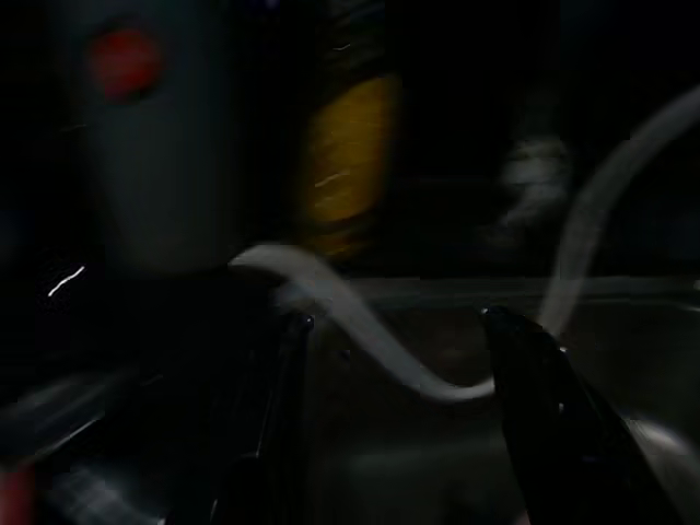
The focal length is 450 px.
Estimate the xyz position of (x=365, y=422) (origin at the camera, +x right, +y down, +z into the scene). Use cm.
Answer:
(1.0, 16.3, 45.2)

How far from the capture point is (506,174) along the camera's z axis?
1.504 ft

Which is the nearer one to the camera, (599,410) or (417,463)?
(599,410)

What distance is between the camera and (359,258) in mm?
448

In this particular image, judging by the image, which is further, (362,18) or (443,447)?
(443,447)

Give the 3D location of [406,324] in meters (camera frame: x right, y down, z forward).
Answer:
(0.049, 0.061, 0.436)

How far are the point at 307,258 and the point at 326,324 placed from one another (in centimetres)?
6.6

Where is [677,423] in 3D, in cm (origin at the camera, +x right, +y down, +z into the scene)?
(38.9, 19.6, 53.9)

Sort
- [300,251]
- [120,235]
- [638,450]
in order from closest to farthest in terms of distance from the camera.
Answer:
[638,450]
[120,235]
[300,251]

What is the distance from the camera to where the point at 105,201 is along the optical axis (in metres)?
0.32

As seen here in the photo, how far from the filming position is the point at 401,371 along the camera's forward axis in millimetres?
446

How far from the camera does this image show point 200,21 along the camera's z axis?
29.0cm

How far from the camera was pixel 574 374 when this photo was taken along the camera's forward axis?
79 mm

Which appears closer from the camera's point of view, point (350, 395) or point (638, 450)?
point (638, 450)

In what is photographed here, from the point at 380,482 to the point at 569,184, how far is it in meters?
0.35

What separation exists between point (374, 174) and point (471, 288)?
0.503 ft

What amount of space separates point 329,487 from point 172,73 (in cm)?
38.7

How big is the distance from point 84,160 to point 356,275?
0.24 m

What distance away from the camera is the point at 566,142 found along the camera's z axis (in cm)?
42.3

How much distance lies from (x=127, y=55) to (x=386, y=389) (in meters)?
0.35

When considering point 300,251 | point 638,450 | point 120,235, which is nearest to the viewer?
point 638,450

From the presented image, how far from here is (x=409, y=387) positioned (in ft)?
1.45

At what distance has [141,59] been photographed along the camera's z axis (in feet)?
0.90
